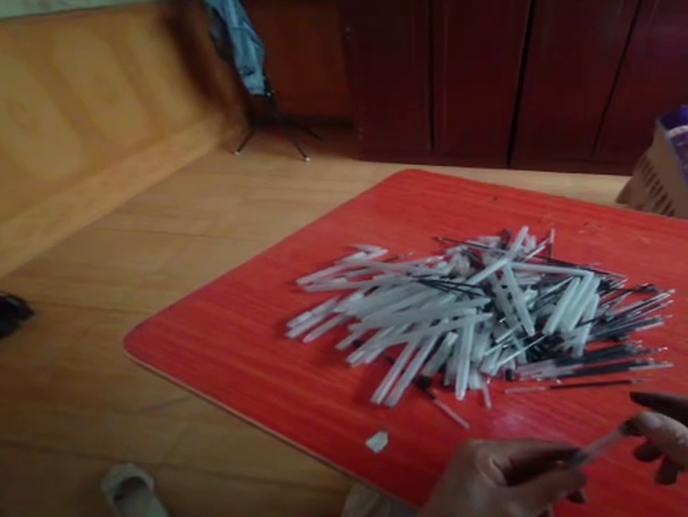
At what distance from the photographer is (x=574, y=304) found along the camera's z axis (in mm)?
418

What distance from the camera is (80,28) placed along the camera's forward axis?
1843mm

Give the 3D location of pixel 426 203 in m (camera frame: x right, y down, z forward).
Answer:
(0.126, -0.112, 0.671)

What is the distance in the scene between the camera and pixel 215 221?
2046 millimetres

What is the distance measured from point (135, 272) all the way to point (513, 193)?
158.4cm

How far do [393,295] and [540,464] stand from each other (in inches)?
9.71

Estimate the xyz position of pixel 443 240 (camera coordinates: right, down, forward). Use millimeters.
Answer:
(129, -31, 568)

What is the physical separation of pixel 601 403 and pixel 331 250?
1.241 feet

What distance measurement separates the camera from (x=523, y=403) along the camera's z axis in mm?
358

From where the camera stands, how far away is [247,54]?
197.2 centimetres

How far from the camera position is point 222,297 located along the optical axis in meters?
0.548

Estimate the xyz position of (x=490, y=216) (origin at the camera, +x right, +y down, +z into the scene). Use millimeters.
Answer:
(207, -79, 609)

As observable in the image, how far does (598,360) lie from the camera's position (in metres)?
0.377

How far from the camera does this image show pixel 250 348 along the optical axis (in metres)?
0.470

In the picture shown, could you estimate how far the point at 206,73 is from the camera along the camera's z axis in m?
2.328
